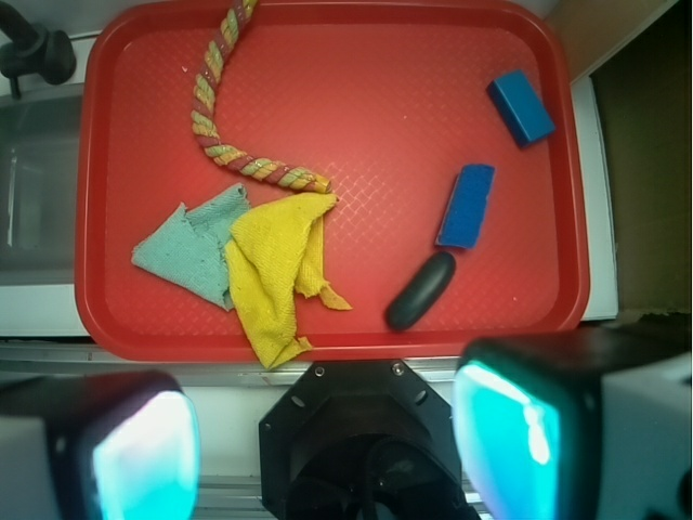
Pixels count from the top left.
distance from camera to pixel column 405, row 109? Give it in centimeters.
Answer: 30.0 centimetres
Could you estimate how far pixel column 369, row 49 is from the camera? Give it in centimeters.
Answer: 30.2 centimetres
What is the depth value of the tray near column 87, row 161? Give it in centimeters.
Answer: 27.9 centimetres
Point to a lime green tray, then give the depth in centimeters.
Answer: I don't see any lime green tray in this image.
how far the block near column 521, row 107 from pixel column 274, row 343
Give it in centimeters.
Answer: 27.5 centimetres
